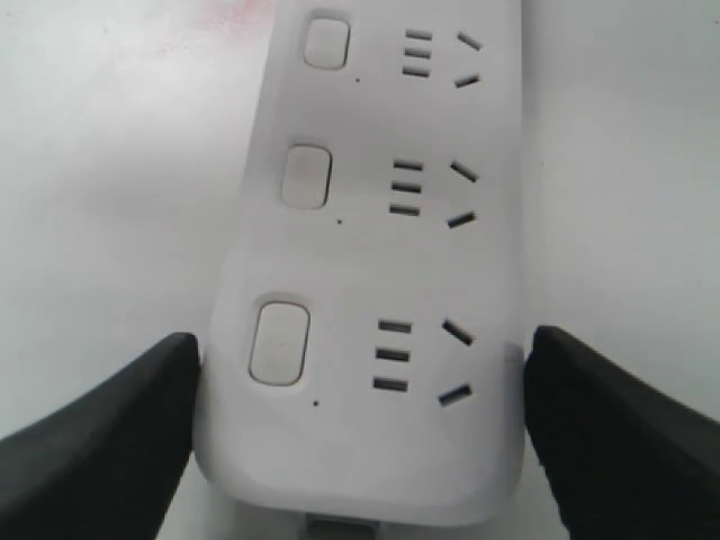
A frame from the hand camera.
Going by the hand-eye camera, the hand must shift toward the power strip up.
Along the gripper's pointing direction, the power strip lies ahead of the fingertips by 1.0 cm.
